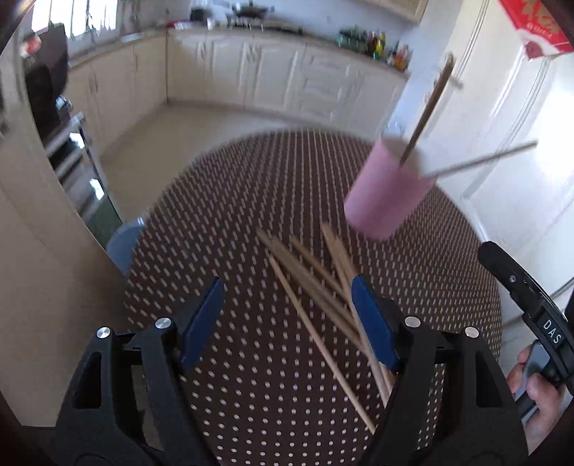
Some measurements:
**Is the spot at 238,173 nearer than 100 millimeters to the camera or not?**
no

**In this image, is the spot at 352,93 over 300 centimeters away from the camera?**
no

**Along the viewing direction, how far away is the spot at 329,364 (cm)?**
about 17.7 centimeters

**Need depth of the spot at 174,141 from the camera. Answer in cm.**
about 134.7 centimeters

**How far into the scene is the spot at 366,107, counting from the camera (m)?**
about 1.514 meters

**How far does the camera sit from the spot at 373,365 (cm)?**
about 17.8 centimeters

